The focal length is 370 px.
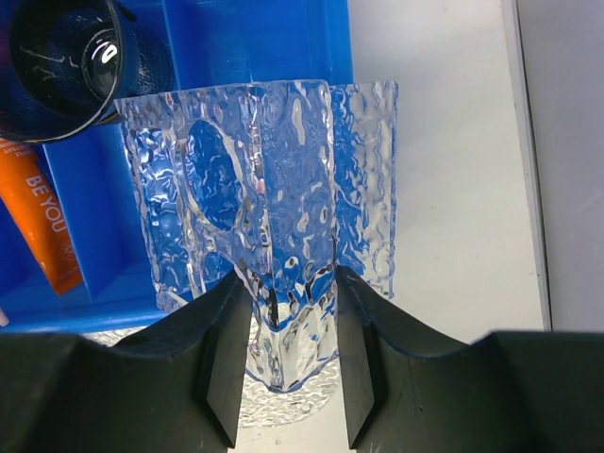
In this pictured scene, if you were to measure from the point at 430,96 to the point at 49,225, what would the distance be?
0.938 ft

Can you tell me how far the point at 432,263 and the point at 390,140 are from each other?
18.7cm

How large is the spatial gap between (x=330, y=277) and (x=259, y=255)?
0.097 ft

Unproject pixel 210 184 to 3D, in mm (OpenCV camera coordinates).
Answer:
(-29, -13, 123)

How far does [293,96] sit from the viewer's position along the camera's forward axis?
0.10 meters

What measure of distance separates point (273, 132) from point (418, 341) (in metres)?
0.06

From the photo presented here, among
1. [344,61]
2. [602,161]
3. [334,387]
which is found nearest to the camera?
[344,61]

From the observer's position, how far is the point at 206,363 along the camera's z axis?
0.07 meters

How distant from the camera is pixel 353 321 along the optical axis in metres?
0.10

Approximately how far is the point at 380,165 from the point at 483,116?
0.563 feet

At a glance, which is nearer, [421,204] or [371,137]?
[371,137]

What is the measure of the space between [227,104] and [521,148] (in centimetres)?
26.9

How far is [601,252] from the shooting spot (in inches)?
11.61

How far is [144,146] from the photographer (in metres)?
0.14

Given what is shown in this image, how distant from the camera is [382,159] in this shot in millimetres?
154

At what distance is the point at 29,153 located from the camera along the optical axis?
9.83 inches

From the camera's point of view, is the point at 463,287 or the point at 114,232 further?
the point at 463,287

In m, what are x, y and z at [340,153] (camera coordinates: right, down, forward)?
(0.016, -0.028, 0.144)

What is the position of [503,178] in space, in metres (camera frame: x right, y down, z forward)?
(0.162, -0.037, 0.293)

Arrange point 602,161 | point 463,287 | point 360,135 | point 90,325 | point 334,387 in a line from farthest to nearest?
point 334,387, point 463,287, point 602,161, point 90,325, point 360,135

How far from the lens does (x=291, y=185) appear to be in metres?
0.11

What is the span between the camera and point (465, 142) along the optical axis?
283mm

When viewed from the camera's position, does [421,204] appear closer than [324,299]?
No
